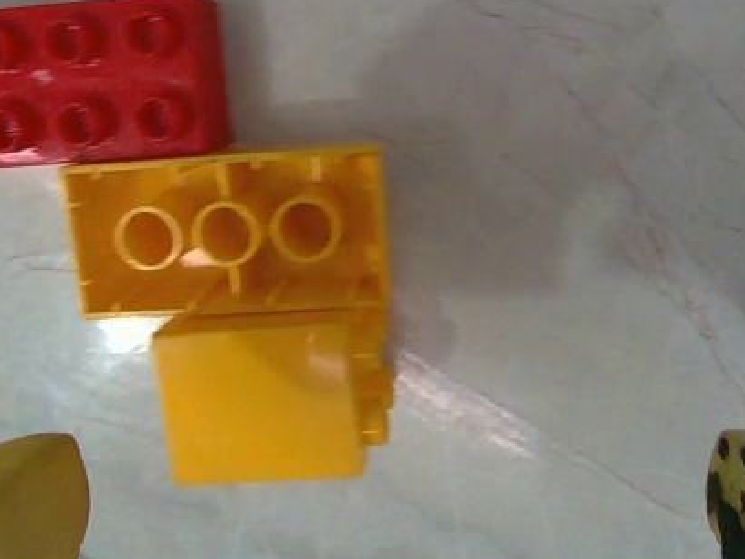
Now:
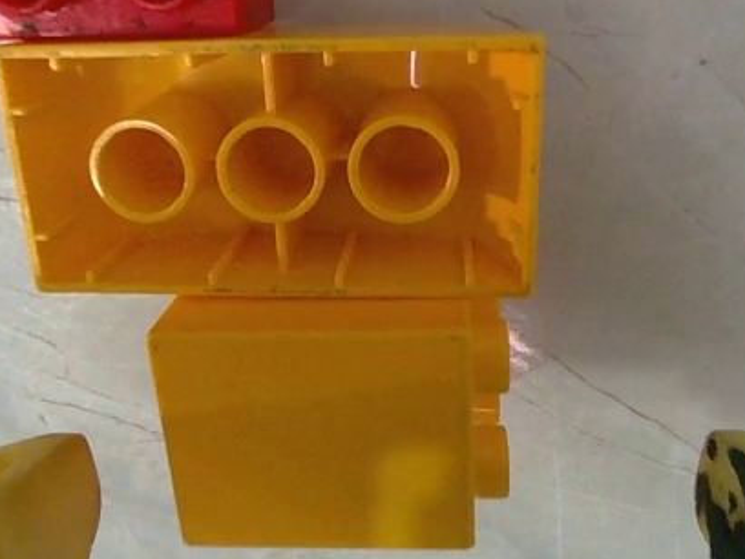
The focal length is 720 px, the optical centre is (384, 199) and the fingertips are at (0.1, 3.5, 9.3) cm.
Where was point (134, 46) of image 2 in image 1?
[144, 163]
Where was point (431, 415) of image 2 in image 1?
[330, 382]
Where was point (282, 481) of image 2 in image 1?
[236, 434]
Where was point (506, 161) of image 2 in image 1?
[373, 222]
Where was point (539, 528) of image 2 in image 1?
[440, 501]
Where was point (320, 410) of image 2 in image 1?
[259, 381]
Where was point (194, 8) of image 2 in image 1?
[179, 140]
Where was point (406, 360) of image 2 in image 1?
[309, 346]
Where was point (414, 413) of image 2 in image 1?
[317, 381]
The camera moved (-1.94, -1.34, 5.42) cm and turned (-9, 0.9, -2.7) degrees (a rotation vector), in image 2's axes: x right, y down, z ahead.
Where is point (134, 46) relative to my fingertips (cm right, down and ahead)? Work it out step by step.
Same point in image 1: (144, 163)
Lens distortion: small, but there's too little parallax to triangulate reliably
Depth ≈ 8.3 cm
Right of the camera = (x - centre x) · depth / focal length = (134 - 384) · 8.3 / 720 = -2.9 cm
Down from the camera = (y - centre y) · depth / focal length = (46 - 199) · 8.3 / 720 = -1.8 cm
From the fingertips = (right, down, depth) - fingertips = (-2.9, -1.8, 8.3) - (0.1, 3.5, 9.3) = (-3.0, -5.3, -1.0) cm
Would the fingertips close on that exact spot? no
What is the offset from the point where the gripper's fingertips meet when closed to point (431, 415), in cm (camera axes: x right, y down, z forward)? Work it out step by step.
Same point in image 1: (330, 382)
Lens distortion: small
Corrected for the turn = (330, 382) rotated by (9, -0.9, 2.7) degrees = (314, 263)
Disparity in y = 263 - 415 = -152 px
Pixels from centre = 263 - 199 = 64 px
Depth = (focal length · move down - pixels from centre · move ahead) / disparity = (720 · (-1.34) - 64 · 5.42) / (-152) = (-964.8 - 346.88) / (-152) = -1311.68 / (-152) = 8.6 cm
Right of the camera = (x - centre x) · depth / focal length = (431 - 384) · 8.6 / 720 = 0.6 cm
Down from the camera = (y - centre y) · depth / focal length = (415 - 199) · 8.6 / 720 = 2.6 cm
From the fingertips = (right, down, depth) - fingertips = (0.6, 2.6, 8.6) - (0.1, 3.5, 9.3) = (0.5, -0.9, -0.7) cm
Would the fingertips close on that exact spot? maybe
